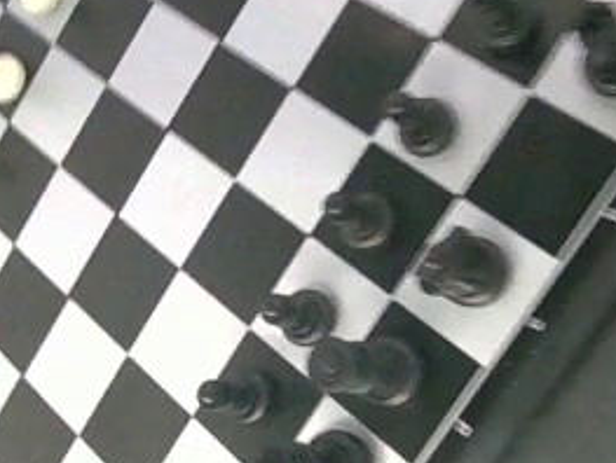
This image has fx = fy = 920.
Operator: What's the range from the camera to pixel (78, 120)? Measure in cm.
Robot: 31.0 centimeters.
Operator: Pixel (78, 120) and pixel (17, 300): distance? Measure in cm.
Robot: 6.4 centimeters.
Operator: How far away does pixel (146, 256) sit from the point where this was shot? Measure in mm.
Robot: 284 millimeters.
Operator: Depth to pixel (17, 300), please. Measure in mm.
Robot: 308 millimeters.
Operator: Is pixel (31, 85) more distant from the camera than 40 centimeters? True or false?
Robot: False.
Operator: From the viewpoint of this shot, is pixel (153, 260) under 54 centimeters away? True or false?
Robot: True.
